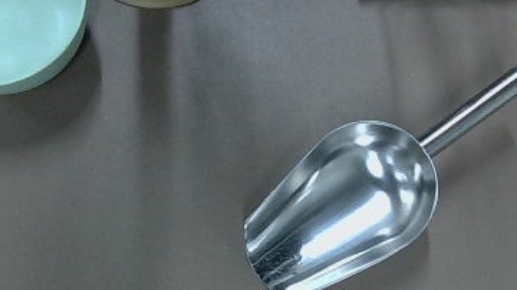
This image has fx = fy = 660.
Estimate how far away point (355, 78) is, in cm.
52.6
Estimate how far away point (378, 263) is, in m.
0.498
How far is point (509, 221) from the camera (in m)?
0.509
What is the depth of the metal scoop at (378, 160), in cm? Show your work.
Real size ~ 9.1 cm
Edges: (343, 125), (433, 214)
Size in the image = sqrt((433 - 343)**2 + (214 - 125)**2) = 127 px
Depth = focal length * real size / size in the image = 660 * 9.1 / 127 = 47.3 cm
